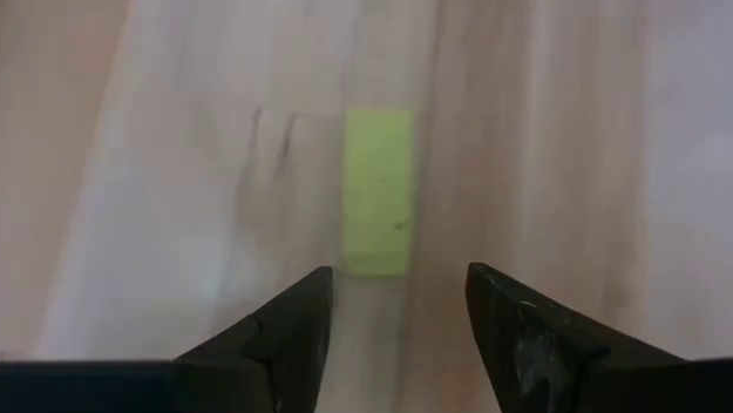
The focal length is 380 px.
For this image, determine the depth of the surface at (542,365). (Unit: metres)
0.068 m

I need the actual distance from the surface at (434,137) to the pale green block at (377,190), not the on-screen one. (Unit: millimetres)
26 mm

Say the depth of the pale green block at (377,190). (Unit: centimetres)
12.0 cm

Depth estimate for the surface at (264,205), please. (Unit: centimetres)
11.5 cm

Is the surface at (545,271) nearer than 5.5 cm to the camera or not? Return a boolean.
false

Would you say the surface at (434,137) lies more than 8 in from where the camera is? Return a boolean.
false

